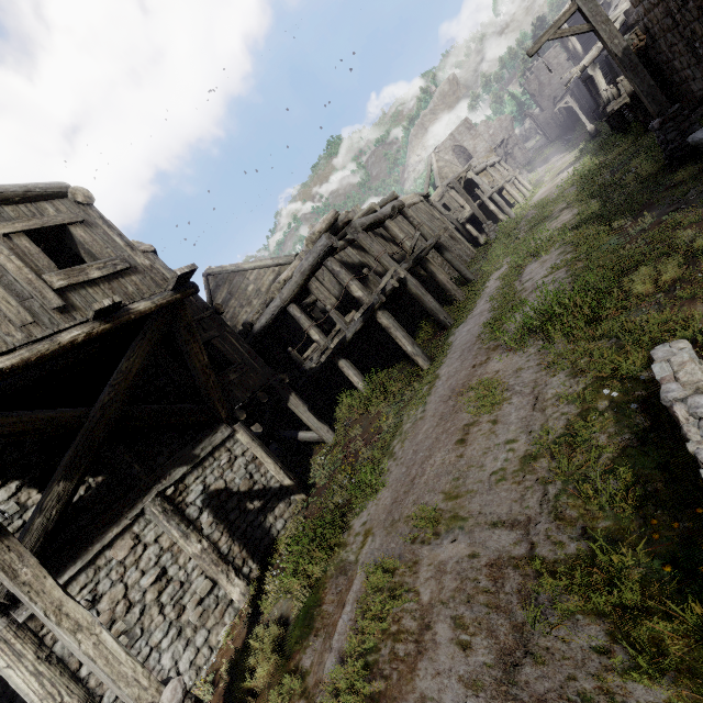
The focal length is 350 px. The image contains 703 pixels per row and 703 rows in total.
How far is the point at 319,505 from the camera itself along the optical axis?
26.3 ft

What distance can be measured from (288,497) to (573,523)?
23.1 ft

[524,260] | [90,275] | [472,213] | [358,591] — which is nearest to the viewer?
[358,591]

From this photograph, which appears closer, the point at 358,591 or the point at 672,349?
the point at 672,349

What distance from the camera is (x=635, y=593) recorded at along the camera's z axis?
8.04 ft

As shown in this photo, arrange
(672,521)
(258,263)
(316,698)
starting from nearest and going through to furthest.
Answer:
(672,521) < (316,698) < (258,263)

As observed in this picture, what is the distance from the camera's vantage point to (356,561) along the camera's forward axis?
5.09 m

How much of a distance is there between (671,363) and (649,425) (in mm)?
1205

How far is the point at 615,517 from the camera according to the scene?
302cm

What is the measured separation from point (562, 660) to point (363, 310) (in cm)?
797

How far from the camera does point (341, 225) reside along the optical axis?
1224 cm

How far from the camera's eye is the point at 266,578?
22.6 feet

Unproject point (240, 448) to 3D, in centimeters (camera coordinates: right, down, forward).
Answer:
(-276, 240, 870)

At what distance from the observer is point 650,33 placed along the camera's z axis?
11594 millimetres

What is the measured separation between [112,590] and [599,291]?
9.92 m

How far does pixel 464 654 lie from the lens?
3.02 m

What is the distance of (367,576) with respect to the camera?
184 inches

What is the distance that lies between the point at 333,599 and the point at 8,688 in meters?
8.86

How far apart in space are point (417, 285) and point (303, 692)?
1037 cm

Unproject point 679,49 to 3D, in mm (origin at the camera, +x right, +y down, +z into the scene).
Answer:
(10093, -9282, 10820)

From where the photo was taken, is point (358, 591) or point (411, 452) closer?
point (358, 591)

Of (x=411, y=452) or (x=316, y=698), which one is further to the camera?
(x=411, y=452)

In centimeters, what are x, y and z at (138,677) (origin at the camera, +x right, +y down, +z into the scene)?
(-250, 384, 414)
